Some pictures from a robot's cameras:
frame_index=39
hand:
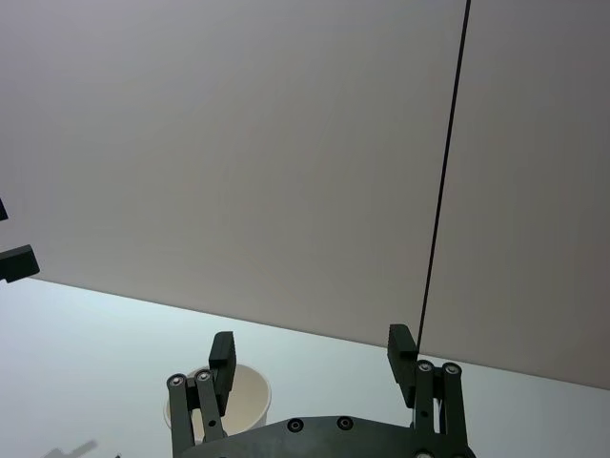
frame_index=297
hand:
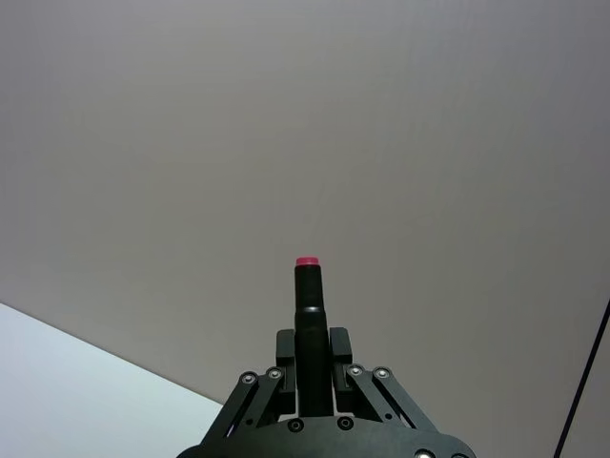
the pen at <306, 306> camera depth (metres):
0.158
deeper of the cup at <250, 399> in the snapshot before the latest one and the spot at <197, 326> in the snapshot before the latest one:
spot at <197, 326> in the snapshot before the latest one
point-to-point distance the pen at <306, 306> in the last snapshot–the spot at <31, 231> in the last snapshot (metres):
0.534
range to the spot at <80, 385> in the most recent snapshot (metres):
0.418
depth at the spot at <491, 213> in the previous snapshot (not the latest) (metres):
0.449
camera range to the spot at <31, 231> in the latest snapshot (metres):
0.527
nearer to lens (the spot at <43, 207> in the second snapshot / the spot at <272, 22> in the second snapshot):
spot at <272, 22> in the second snapshot
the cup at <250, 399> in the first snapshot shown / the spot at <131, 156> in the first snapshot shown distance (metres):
0.404
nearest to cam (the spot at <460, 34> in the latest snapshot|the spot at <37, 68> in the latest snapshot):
spot at <460, 34> in the latest snapshot
